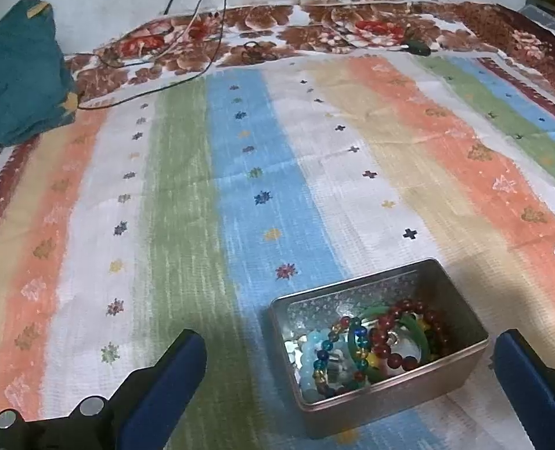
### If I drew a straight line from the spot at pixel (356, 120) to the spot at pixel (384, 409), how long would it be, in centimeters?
approx. 45.7 centimeters

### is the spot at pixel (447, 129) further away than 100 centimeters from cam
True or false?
false

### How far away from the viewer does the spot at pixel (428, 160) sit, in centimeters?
approx. 46.7 centimeters

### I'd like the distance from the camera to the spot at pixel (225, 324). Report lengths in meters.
approx. 0.317 meters

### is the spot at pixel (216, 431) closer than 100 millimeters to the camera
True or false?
false

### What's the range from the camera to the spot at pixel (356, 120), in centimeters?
approx. 55.9 centimeters

